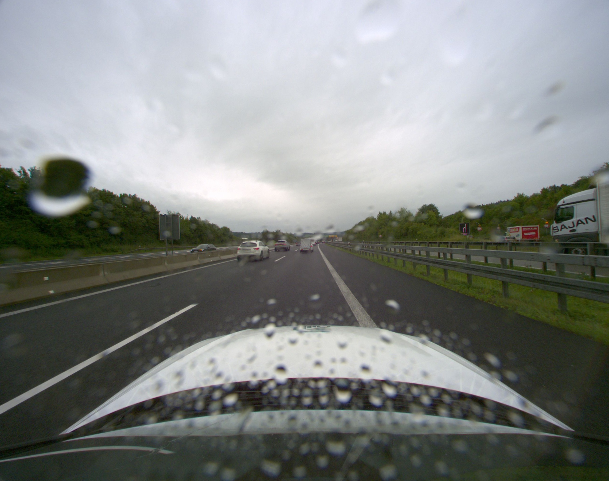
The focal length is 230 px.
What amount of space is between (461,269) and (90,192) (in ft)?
196

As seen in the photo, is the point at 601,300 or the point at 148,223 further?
the point at 148,223

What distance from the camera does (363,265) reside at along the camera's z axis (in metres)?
13.3

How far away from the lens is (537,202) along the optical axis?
7328 centimetres

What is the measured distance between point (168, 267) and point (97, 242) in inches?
1538

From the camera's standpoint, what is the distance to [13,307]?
568 cm

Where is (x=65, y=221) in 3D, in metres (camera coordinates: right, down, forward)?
(-35.19, -2.55, 32.99)

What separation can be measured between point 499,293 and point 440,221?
5037 centimetres

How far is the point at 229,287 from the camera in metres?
7.56

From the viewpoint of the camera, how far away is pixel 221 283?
27.8 ft

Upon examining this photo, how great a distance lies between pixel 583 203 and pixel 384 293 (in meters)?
13.3

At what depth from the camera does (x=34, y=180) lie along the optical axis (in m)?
32.7

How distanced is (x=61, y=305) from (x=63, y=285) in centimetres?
212

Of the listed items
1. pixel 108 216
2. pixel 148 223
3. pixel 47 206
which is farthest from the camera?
pixel 148 223

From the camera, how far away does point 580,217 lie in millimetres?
11644

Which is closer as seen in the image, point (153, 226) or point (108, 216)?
point (108, 216)

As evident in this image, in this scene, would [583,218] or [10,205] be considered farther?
[10,205]

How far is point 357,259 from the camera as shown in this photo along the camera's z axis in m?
18.0

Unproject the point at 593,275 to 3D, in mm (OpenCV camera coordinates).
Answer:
(8321, 1041, 6656)

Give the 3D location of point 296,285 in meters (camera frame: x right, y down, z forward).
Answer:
(-0.42, 1.55, 7.70)

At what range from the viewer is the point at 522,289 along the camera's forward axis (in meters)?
7.33

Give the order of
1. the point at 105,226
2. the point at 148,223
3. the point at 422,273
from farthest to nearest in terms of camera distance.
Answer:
1. the point at 148,223
2. the point at 105,226
3. the point at 422,273

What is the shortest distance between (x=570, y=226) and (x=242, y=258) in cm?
2012
